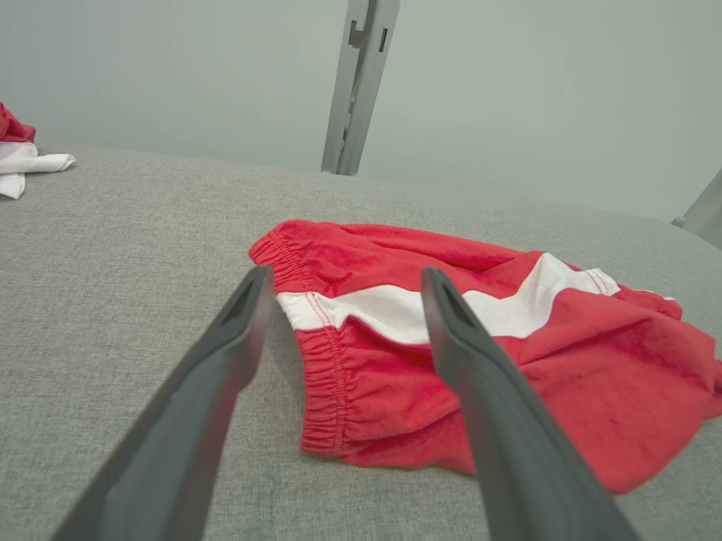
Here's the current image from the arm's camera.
From where this photo was taken, how far away is point <680, 155>? Answer in a sentence.
It's 88.1 cm away.
If I'm looking through this camera, how far away is the garment located at <322, 375>? Tell me briefly.
Roughly 15.7 cm from the viewpoint.
Who's closer to the camera, point <131, 276> or point <701, 315>? Tell me briefly.
Point <131, 276>, I think.
